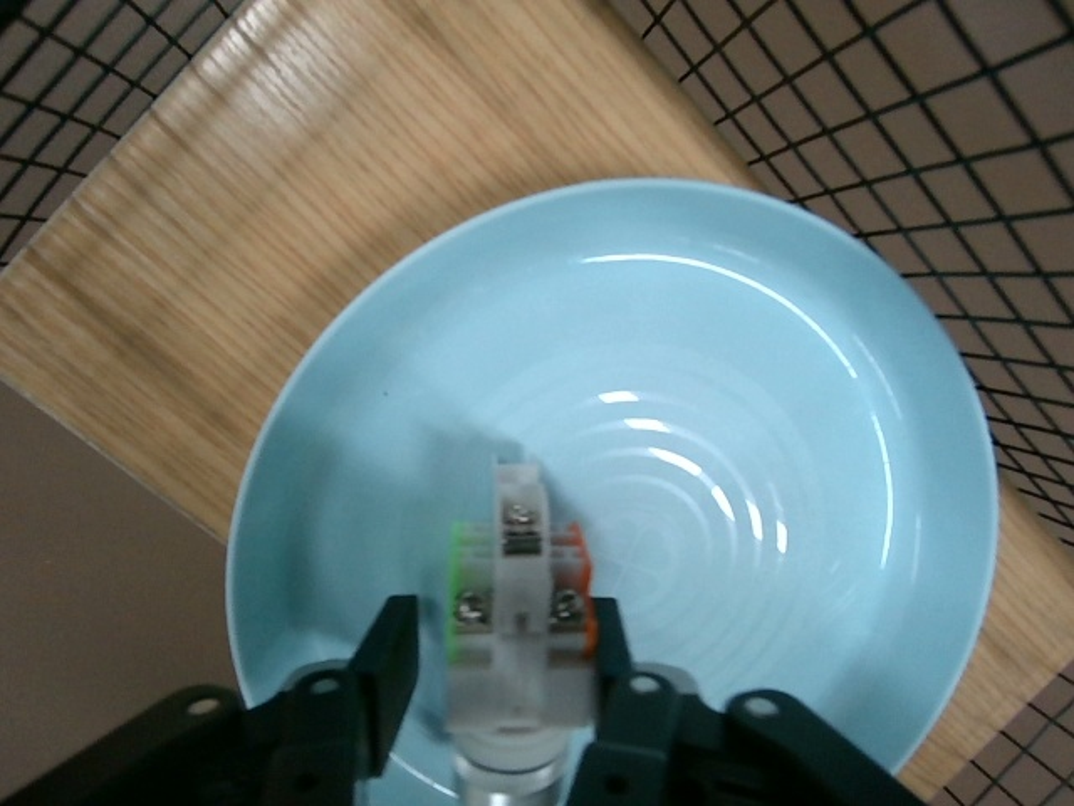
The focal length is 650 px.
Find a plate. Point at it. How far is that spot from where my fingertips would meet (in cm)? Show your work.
Where the fingertips would meet: at (501, 656), depth ≈ 16.4 cm
Plate: at (755, 422), depth ≈ 16.4 cm
Forward = object depth − fingertip depth = 16.4 − 16.4 = 0.0 cm
Right of the fingertips ≈ 6.4 cm
Down from the fingertips ≈ -5.9 cm
Total distance = √(forward² + right² + down²) = √(0.0² + 6.4² + (-5.9)²) = 8.7 cm
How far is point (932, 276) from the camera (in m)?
0.174
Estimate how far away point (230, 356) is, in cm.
14.6
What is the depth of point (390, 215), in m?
0.146
